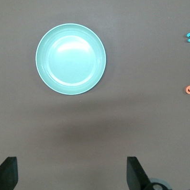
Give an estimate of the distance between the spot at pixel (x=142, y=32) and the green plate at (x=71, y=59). Looks like 8.6 in.
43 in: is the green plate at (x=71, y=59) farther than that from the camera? no
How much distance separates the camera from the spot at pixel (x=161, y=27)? 20.8 in.
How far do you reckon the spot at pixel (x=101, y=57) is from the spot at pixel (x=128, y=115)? Straight line: 7.6 in.
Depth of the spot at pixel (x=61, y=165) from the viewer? Somewhere near 23.2 in.
